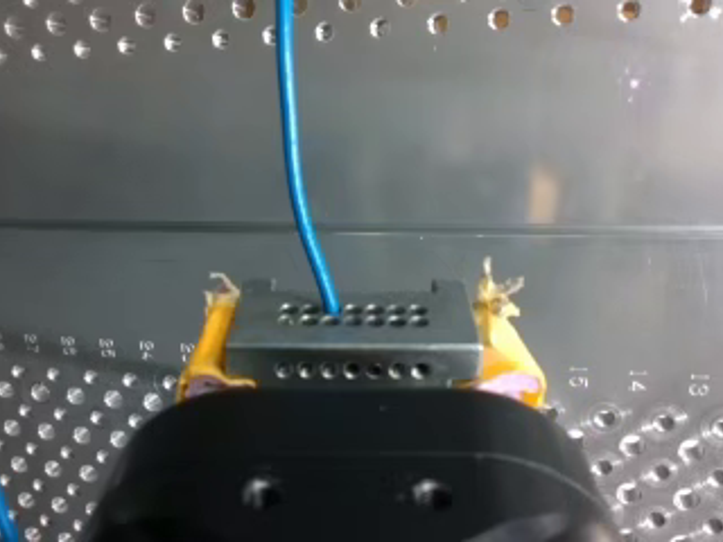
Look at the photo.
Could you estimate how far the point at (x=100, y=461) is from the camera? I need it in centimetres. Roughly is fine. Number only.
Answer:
32
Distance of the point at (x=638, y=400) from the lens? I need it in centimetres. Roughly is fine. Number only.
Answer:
25
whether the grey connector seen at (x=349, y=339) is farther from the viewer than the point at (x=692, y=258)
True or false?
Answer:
False
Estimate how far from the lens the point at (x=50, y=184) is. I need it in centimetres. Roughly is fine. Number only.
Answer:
29
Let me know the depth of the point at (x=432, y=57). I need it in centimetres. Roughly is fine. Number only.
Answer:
24
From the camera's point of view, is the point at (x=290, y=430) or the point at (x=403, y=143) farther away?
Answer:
point at (x=403, y=143)
